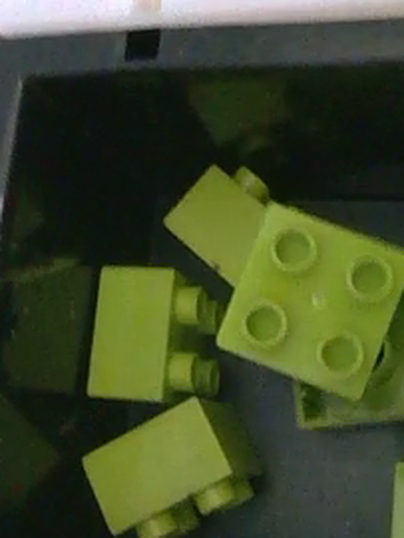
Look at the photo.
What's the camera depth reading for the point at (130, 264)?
204 mm.

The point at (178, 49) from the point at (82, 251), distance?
54 mm.

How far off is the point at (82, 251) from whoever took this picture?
180 mm.

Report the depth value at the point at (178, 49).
148 mm.

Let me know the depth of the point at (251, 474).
188 mm.

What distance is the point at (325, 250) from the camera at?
160 mm.

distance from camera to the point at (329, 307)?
160 mm.

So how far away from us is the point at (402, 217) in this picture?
203 mm.

